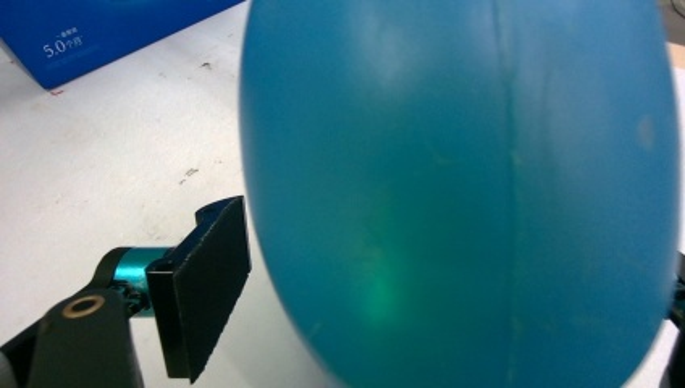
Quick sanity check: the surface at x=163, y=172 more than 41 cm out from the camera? No.
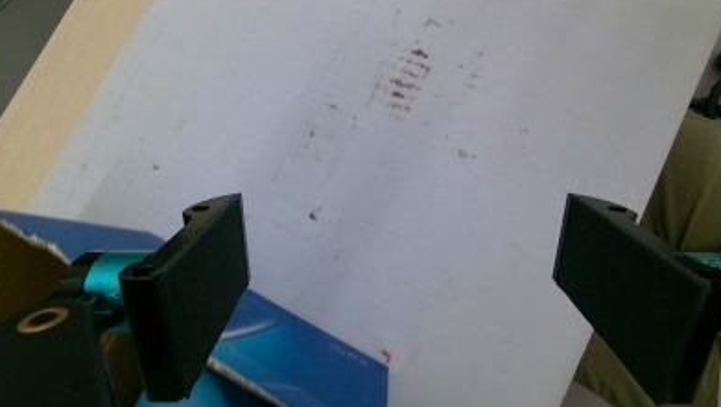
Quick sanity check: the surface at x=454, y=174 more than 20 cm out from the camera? Yes.
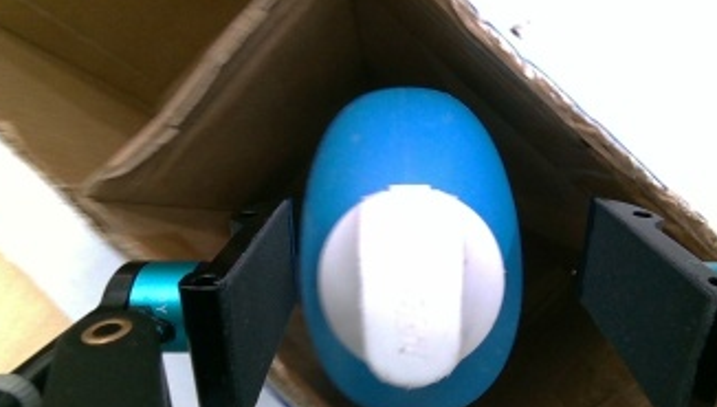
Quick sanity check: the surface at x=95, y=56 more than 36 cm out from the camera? No.
